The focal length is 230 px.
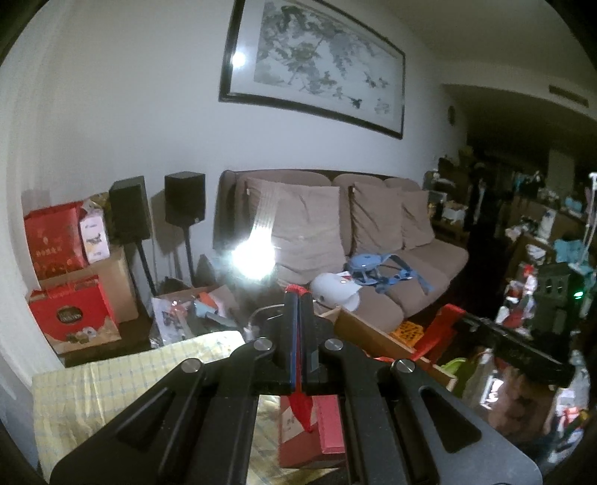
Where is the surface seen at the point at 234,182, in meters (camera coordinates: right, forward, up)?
(-0.309, 1.107, 0.291)

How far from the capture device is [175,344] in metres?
0.46

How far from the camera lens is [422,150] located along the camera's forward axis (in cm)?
221.1

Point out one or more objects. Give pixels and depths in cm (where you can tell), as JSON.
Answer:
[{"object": "beige sofa", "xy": [373, 231], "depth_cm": 143.6}, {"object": "yellow checked cloth", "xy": [112, 381]}, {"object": "red gift box", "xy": [325, 429]}]

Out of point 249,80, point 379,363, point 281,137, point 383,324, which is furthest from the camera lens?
point 281,137

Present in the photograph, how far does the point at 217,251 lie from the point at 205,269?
129 millimetres

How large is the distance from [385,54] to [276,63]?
1159mm

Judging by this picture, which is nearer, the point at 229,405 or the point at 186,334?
the point at 229,405

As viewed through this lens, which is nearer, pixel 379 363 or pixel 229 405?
pixel 229 405

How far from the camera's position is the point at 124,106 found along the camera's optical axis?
0.70 m

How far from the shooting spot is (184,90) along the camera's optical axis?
0.85 metres

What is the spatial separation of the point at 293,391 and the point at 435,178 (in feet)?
9.64

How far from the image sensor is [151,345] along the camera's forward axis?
21.03 inches

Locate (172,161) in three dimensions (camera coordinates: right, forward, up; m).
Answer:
(-0.603, 0.960, 0.382)

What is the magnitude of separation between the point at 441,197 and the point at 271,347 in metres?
2.56

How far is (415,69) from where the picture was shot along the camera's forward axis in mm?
1705

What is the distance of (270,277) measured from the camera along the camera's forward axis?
755mm

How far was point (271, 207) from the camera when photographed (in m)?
1.04
